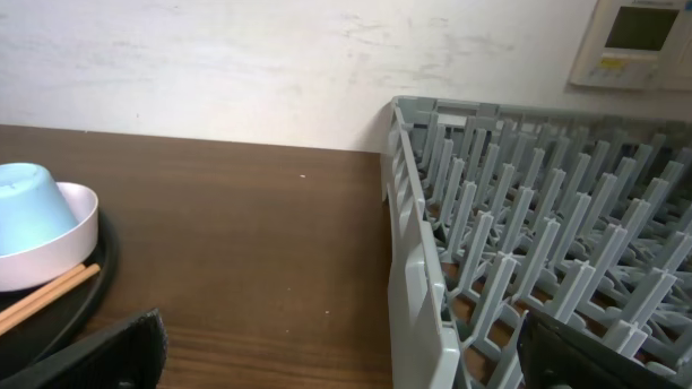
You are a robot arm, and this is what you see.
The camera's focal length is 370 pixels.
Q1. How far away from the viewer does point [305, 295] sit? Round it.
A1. Approximately 34 cm.

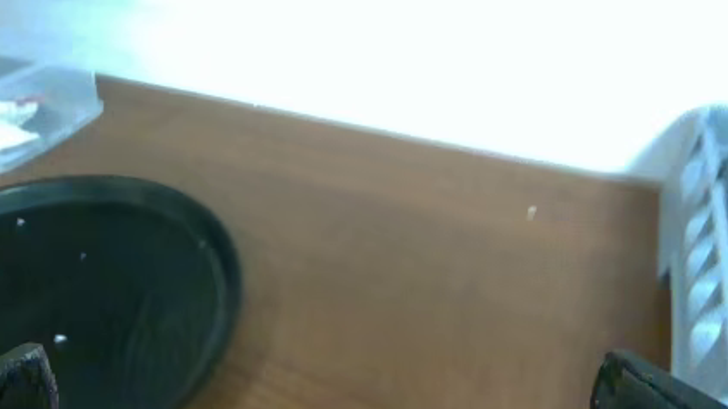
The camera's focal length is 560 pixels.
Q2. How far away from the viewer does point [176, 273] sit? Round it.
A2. Approximately 47 cm.

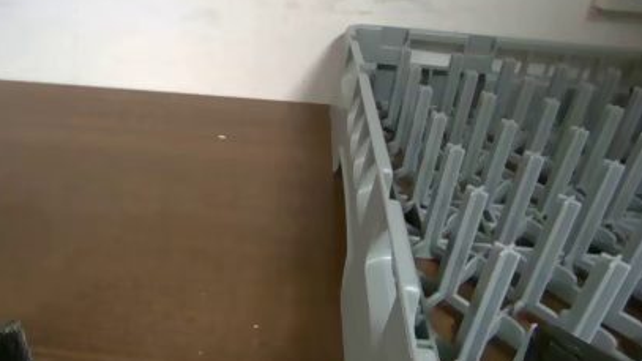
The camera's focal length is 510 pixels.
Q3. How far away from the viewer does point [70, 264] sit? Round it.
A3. Approximately 35 cm.

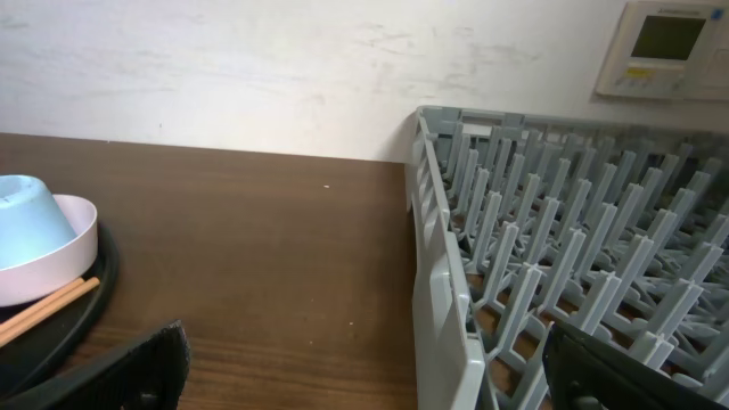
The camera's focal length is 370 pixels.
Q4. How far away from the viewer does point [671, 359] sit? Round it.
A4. Approximately 31 cm.

